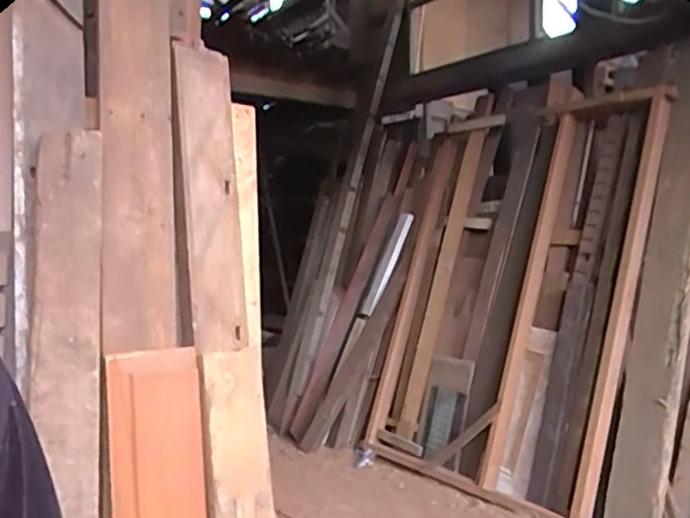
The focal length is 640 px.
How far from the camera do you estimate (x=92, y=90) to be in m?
1.390

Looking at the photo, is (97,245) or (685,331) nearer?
(97,245)

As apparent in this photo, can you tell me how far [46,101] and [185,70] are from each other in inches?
12.50

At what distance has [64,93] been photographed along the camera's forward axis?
1.302m

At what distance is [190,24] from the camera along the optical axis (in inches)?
60.70

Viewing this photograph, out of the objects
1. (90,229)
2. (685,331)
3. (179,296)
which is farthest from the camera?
(685,331)

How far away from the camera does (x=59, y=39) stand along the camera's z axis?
51.77 inches

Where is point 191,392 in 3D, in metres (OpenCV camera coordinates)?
(-0.318, 0.276, 1.318)

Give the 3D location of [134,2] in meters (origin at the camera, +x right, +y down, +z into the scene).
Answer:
(-0.451, -0.551, 1.365)

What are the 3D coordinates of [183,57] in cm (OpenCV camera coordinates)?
(-37.3, -46.7, 147.1)

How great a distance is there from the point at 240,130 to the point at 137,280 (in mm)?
477

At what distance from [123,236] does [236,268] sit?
0.268 metres

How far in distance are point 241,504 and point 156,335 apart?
0.387 metres

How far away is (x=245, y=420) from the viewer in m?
1.354

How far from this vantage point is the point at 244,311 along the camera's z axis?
1.467 m

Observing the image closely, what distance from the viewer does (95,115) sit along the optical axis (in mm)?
1382

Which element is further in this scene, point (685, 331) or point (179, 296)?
point (685, 331)

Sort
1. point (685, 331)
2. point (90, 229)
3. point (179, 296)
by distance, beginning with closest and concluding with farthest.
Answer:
1. point (90, 229)
2. point (179, 296)
3. point (685, 331)

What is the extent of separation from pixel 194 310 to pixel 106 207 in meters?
0.277

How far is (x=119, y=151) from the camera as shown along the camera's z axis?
134.3cm

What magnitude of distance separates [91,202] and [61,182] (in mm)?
69

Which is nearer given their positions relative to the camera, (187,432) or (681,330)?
(187,432)

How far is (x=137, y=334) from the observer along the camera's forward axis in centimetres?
130.5
